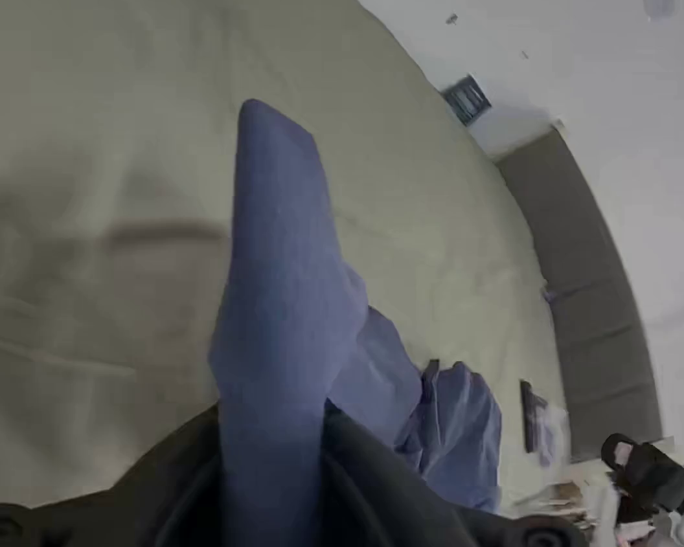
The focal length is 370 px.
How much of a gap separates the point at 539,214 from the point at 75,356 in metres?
1.322

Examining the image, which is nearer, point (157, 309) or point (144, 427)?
point (144, 427)

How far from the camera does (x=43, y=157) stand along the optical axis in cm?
13.8

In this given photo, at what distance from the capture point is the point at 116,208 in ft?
0.553

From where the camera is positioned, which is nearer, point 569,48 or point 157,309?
point 157,309

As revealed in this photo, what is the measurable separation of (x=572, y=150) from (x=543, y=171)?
0.407 metres

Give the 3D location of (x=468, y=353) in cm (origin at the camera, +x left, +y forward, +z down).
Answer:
(-17.8, 49.4, 11.2)

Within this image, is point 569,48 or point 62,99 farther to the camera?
point 569,48

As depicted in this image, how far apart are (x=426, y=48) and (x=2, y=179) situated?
1238mm

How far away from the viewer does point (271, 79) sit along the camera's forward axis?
318mm

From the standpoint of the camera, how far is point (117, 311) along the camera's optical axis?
15.7 centimetres

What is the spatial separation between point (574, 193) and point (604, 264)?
0.282 metres

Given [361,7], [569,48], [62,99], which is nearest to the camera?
[62,99]

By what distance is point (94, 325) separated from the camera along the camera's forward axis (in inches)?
5.71

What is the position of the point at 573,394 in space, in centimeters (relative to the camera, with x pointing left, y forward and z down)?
(-65.3, 87.9, 34.3)

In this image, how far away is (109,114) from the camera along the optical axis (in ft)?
0.571

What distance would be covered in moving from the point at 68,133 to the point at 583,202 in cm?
134.4

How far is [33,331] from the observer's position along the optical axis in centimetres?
12.1

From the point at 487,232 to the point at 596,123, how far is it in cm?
107.7

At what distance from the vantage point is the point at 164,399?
0.165 m

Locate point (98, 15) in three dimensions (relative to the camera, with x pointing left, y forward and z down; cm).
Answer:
(16.6, 17.5, -18.3)

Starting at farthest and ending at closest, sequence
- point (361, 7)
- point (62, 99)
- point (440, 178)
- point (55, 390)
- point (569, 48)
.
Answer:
point (569, 48) > point (361, 7) > point (440, 178) > point (62, 99) > point (55, 390)

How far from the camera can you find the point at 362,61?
57.1 cm
